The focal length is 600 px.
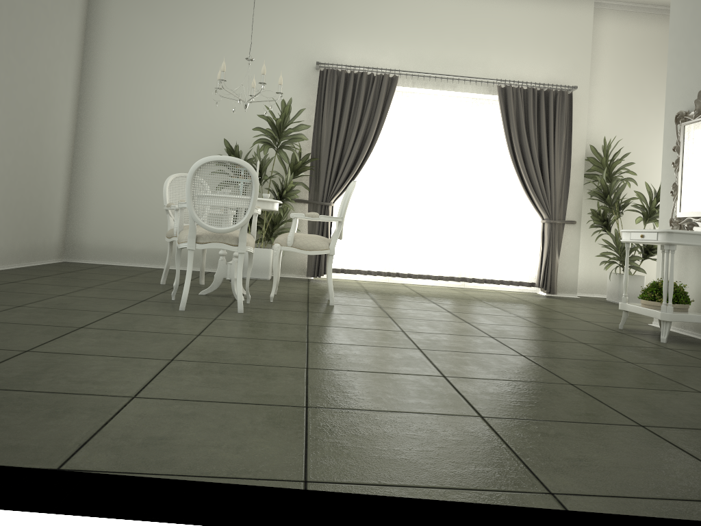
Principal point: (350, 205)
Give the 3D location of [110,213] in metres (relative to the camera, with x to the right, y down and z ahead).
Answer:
(-2.92, 0.09, 7.37)

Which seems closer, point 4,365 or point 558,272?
point 4,365

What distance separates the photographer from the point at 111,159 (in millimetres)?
7391

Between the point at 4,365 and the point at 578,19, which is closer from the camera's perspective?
the point at 4,365

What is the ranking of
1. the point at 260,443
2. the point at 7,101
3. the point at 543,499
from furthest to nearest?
the point at 7,101
the point at 260,443
the point at 543,499

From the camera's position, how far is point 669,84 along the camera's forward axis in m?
5.34

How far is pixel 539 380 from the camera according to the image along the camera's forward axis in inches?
109

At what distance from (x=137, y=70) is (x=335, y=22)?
252 cm

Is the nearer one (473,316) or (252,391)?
(252,391)

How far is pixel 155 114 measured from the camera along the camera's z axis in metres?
7.45

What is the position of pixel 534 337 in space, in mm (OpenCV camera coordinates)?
(1236, 885, 4048)

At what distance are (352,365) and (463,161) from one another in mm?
5237

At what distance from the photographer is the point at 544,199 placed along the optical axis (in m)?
7.43

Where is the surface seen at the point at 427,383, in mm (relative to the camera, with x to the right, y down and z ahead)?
(324, 750, 2546)

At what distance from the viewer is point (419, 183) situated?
7.62 meters

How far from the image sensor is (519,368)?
9.89 feet

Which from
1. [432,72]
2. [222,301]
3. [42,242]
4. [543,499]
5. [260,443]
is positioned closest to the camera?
[543,499]

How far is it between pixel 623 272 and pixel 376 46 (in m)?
4.44

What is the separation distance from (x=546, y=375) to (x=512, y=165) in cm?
512

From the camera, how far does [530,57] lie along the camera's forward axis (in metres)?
7.81

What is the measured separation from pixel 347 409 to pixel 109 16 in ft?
22.5

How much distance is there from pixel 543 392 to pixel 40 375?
198cm

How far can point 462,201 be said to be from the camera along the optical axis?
762 centimetres
